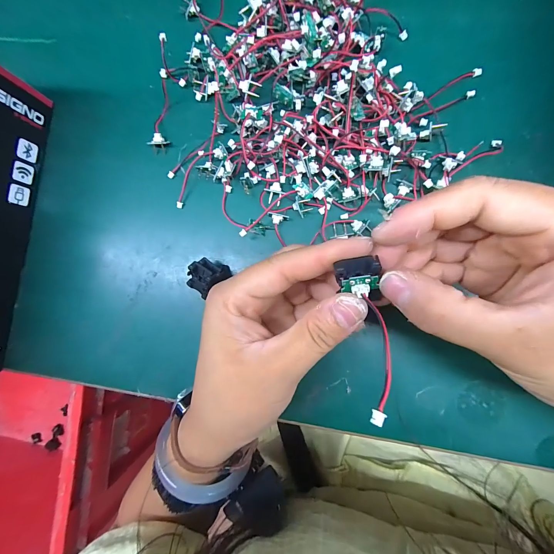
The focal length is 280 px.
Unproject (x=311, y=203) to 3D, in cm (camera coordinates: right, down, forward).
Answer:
(2.5, -5.3, 20.1)

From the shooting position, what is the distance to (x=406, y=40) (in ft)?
0.657

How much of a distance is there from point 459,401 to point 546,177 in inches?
6.29

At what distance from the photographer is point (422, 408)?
0.188 metres

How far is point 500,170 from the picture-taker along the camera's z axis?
190 millimetres

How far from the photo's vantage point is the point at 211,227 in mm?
216

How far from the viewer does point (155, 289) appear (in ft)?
0.733

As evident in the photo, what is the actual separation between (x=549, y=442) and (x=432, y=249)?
0.530 ft

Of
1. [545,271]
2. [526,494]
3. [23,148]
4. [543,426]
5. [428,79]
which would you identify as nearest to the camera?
[545,271]

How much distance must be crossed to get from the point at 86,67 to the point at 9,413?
2.915 ft

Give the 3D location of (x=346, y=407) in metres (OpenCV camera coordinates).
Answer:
(0.049, 0.092, 0.196)

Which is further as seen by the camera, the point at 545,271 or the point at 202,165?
the point at 202,165

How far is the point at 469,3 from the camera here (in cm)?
19.5

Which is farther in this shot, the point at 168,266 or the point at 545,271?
the point at 168,266

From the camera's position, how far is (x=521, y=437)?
18.0cm

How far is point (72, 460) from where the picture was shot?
1.111 feet

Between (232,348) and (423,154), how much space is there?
17.7 cm

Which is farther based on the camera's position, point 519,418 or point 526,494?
point 526,494

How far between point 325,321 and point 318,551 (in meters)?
0.144

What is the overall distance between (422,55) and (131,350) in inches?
12.33

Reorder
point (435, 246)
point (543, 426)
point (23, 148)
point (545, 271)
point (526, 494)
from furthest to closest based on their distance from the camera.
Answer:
point (526, 494) > point (23, 148) > point (543, 426) > point (435, 246) > point (545, 271)

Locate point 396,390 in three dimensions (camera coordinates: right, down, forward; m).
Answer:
(0.082, 0.078, 0.191)

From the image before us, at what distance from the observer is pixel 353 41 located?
0.630ft
